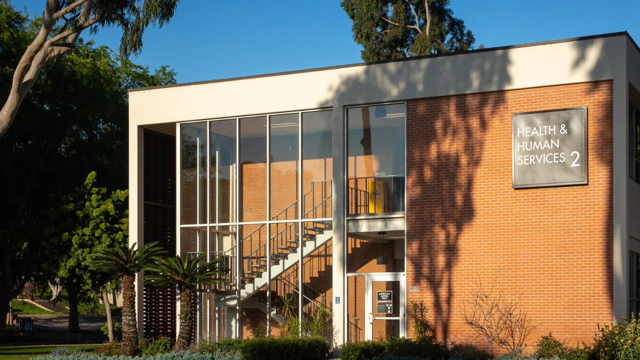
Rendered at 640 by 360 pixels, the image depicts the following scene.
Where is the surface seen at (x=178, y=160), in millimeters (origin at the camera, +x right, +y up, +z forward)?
(-3999, 558, 24529)

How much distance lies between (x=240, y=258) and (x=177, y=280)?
3.08 m

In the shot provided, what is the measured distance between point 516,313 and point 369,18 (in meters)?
27.9

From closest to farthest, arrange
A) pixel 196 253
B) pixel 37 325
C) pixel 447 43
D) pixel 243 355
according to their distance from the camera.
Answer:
1. pixel 243 355
2. pixel 196 253
3. pixel 447 43
4. pixel 37 325

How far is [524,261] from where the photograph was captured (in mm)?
19555

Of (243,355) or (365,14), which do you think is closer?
(243,355)

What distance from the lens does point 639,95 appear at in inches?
794

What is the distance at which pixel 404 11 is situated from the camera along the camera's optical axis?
44.6 metres

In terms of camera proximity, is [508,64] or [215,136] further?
[215,136]

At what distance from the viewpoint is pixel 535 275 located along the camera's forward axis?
763 inches

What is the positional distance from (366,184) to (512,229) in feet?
13.7

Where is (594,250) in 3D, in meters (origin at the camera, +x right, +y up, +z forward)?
(6.10, -1.57, 18.77)

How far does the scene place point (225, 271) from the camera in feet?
73.8

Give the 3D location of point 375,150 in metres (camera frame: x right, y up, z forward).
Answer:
(1.43, 0.76, 22.10)

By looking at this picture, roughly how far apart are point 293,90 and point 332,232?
3.96 metres

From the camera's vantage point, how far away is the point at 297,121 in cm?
2324

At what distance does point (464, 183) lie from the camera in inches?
809

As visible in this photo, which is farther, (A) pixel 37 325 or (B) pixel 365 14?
(A) pixel 37 325

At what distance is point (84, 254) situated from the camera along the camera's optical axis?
3566 cm

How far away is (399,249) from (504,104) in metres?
4.98

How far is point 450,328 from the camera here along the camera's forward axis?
799 inches

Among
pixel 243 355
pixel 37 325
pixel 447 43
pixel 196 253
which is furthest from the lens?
pixel 37 325

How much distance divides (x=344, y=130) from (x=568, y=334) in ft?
25.2
